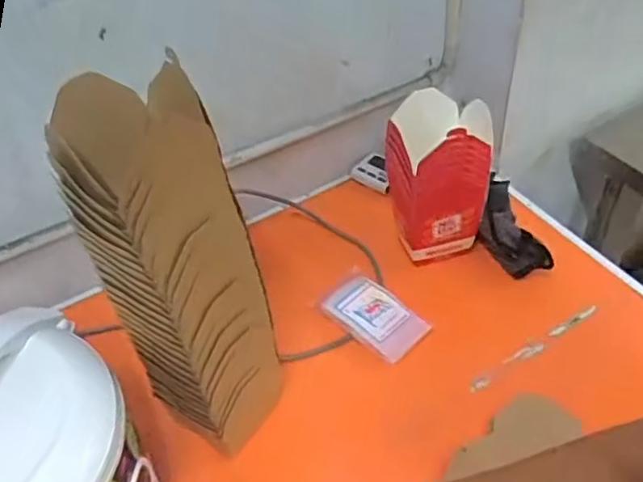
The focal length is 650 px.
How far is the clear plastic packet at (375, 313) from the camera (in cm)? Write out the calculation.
Edges: (337, 286), (412, 348)
True size ≈ 12.7 cm
Size in pixels = √((412 − 337)² + (348 − 286)²) = 97 px
Depth = focal length × true size ÷ size in pixels = 650 × 12.7 ÷ 97 = 85.1 cm
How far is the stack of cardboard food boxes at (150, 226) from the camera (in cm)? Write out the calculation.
Edges: (104, 76), (236, 453)
True size ≈ 37.7 cm
Size in pixels = √((236 − 104)² + (453 − 76)²) = 399 px
Depth = focal length × true size ÷ size in pixels = 650 × 37.7 ÷ 399 = 61.4 cm
